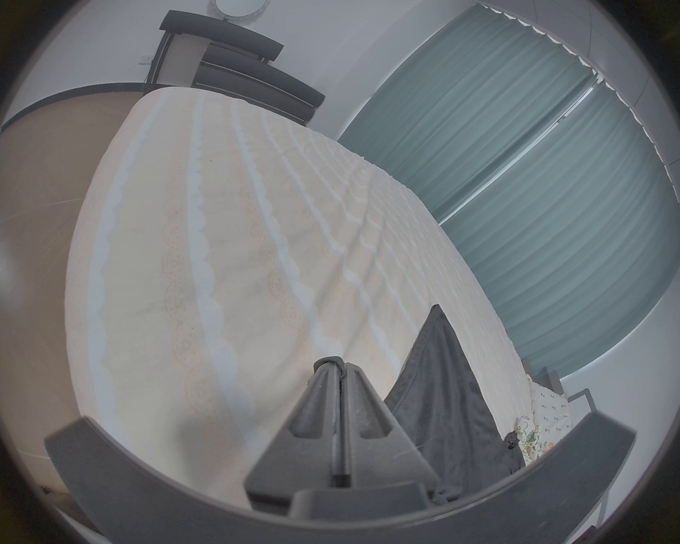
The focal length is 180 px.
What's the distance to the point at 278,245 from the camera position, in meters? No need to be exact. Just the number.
0.17
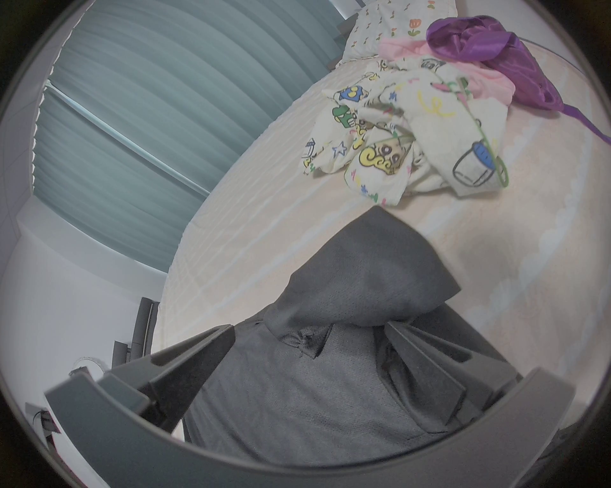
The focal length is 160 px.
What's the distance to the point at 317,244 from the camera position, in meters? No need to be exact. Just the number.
0.19
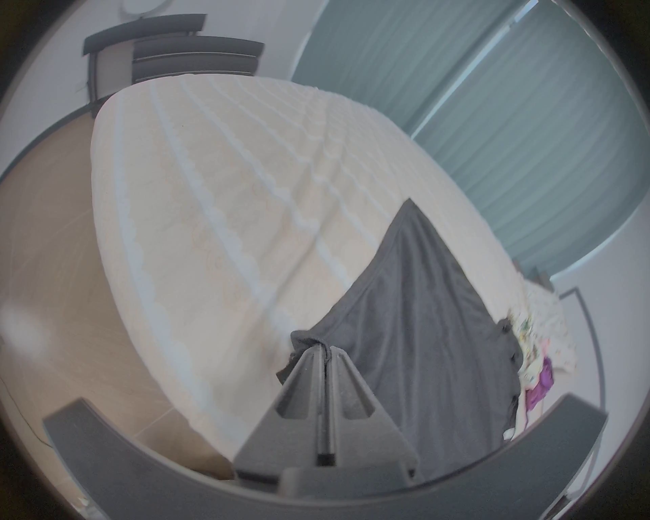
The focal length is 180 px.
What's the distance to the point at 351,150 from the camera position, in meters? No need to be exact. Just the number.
0.34
